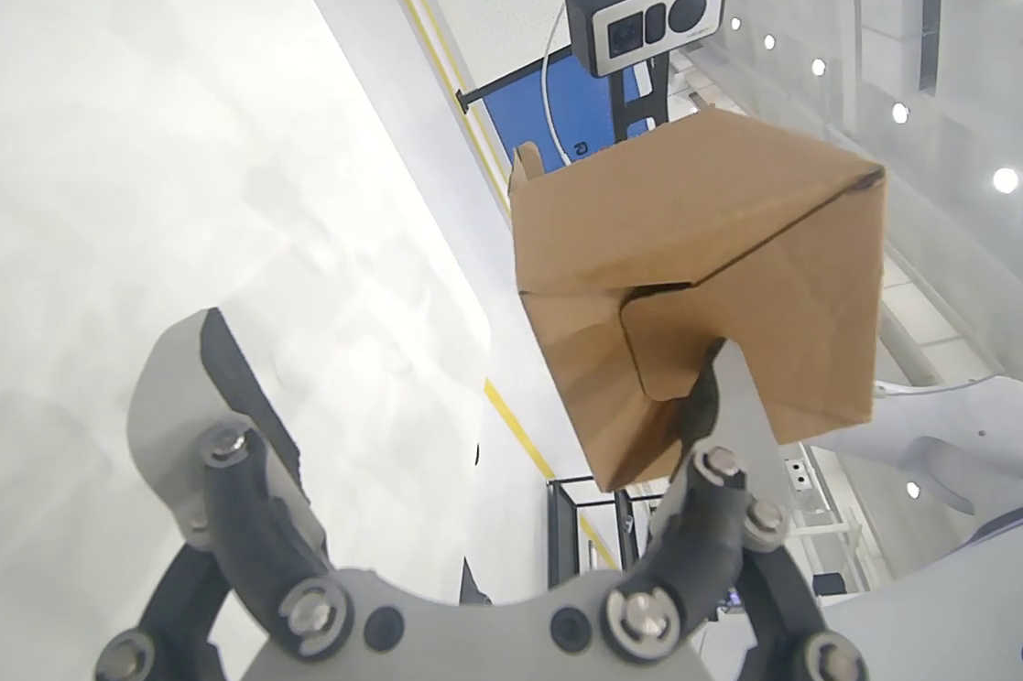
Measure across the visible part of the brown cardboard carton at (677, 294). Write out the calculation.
Real size ≈ 8.0 cm
Endpoints: (532, 324), (882, 254)
Size in pixels = √((882 − 532)² + (324 − 254)²) = 357 px
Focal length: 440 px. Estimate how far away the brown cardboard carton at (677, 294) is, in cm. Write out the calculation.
Depth = focal length × real size ÷ size in pixels = 440 × 8.0 ÷ 357 = 9.9 cm
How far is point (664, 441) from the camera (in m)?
0.133
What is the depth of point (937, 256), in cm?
391.7
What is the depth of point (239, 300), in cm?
27.6
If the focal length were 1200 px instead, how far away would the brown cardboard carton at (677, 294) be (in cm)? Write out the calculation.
Depth = focal length × real size ÷ size in pixels = 1200 × 8.0 ÷ 357 = 26.9 cm
